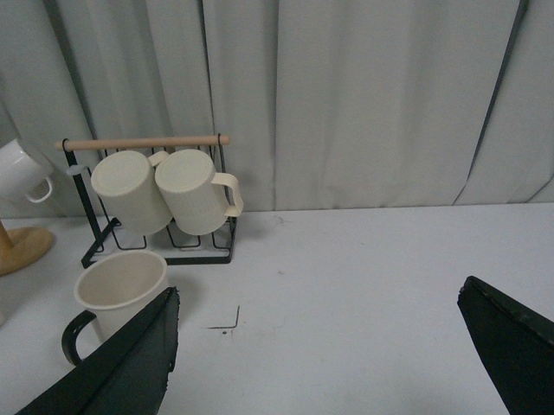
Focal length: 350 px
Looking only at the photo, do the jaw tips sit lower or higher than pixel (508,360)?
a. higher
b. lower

a

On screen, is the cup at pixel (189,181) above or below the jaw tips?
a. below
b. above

b

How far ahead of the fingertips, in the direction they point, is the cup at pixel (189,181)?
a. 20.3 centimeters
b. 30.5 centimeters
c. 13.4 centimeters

b

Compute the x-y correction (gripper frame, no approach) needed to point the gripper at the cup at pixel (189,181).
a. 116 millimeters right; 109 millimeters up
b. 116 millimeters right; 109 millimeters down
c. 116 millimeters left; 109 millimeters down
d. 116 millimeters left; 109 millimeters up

c

